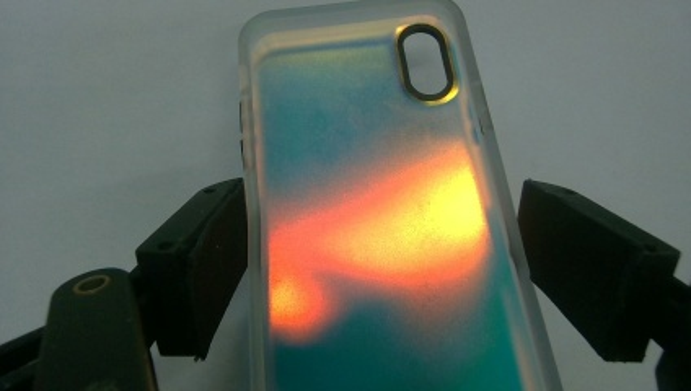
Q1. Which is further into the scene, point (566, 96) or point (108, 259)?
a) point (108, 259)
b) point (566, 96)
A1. b

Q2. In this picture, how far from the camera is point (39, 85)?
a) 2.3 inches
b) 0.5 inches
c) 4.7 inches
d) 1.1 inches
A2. c

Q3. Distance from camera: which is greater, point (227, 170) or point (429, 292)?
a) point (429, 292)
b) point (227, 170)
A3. b

